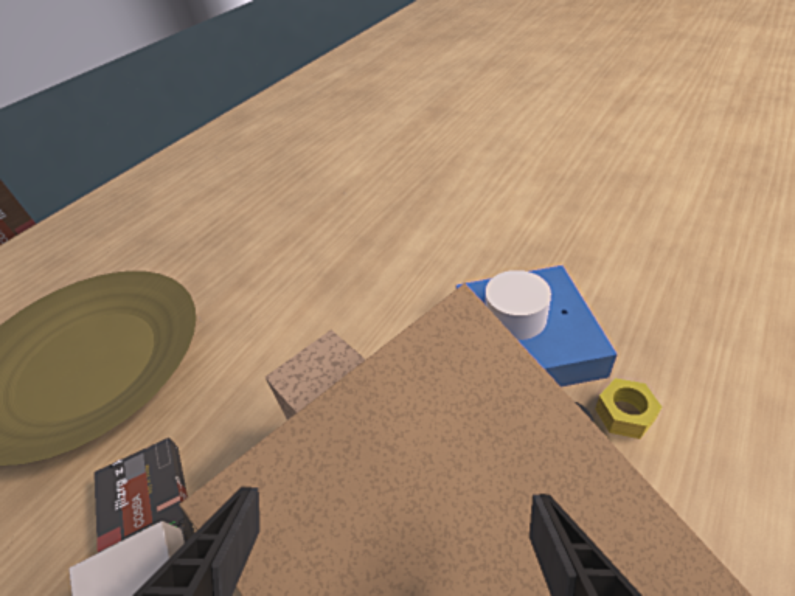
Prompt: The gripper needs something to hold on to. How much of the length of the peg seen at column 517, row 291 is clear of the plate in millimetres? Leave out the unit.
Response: 26

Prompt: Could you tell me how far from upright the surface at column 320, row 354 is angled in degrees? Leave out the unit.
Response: 90

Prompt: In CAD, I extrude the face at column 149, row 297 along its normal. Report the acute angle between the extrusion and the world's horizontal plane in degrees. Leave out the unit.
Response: 69

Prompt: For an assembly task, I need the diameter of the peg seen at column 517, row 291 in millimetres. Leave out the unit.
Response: 44

